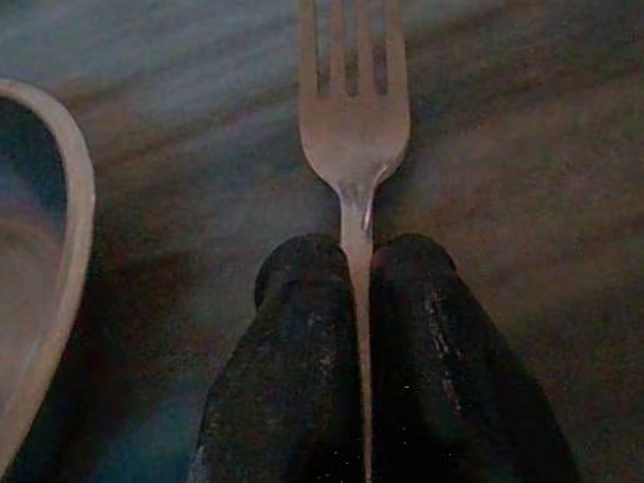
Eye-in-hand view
1. Which object has the greater depth, the spot at pixel <56, 338> or the fork at pixel <349, 100>? Tell me briefly.
The fork at pixel <349, 100> is more distant.
2. what depth is the spot at pixel <605, 79> at
In centimeters, please. Tell me briefly.
11.9 centimetres from the camera.
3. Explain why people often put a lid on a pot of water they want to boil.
A lid traps heat, so the water boils faster.
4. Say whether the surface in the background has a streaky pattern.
Yes, the surface has a streaky pattern.
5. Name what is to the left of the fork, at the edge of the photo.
A rounded dish with a pale rim is to the left of the fork.
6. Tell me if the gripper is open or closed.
The gripper is closed on the handle of a fork.
